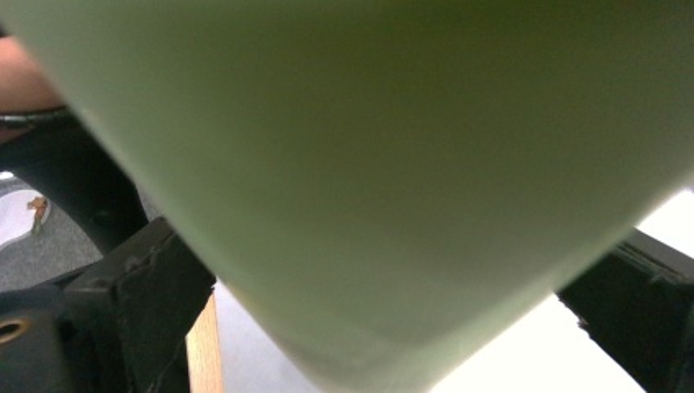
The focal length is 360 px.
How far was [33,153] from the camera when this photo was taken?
25.7 centimetres

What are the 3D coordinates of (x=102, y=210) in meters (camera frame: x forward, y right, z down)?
(0.370, -0.255, 0.014)

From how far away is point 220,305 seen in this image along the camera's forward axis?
0.636ft

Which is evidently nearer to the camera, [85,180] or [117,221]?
[85,180]

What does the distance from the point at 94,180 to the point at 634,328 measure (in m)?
0.409

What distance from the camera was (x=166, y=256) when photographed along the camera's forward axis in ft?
0.231

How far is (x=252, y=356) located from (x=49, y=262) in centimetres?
98.8

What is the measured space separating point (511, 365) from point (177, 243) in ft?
0.537

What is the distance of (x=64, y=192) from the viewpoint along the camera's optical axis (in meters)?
0.338

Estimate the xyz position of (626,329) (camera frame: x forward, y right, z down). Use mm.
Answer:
(69, 55, 26)

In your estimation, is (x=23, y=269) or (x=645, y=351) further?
(x=23, y=269)

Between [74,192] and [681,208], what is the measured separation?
0.483 meters

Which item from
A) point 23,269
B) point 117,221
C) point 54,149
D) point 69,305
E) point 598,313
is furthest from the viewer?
point 23,269

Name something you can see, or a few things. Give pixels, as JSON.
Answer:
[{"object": "green bottle", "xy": [369, 148]}]

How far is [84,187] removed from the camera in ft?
1.122

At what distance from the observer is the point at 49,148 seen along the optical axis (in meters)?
0.262

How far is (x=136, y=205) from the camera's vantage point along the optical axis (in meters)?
0.397

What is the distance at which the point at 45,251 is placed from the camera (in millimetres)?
895
